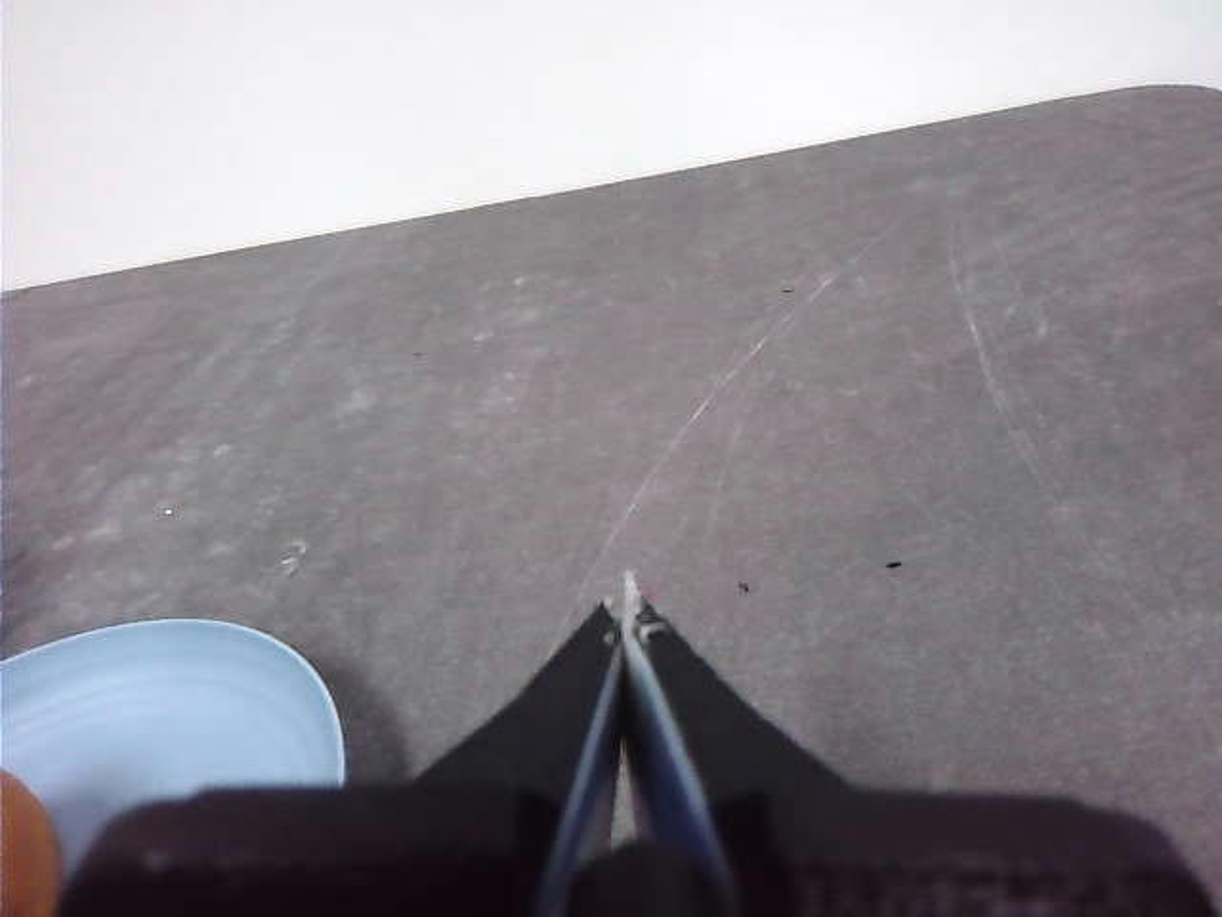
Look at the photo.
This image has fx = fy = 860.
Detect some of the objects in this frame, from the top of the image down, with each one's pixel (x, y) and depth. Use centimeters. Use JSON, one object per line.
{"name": "light blue plate", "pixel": [98, 725], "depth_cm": 29.6}
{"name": "orange round object", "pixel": [29, 847], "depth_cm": 22.0}

